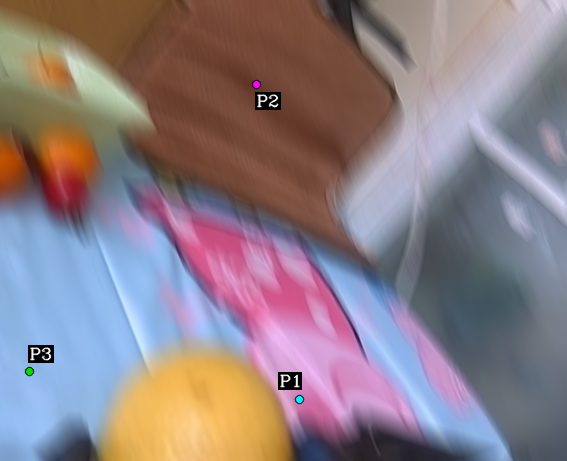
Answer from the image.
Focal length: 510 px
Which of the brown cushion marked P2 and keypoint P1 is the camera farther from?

The brown cushion marked P2

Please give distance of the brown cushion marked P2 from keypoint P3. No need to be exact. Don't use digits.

Four hundred eighty-three millimetres

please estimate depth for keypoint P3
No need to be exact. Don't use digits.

One hundred sixty millimetres

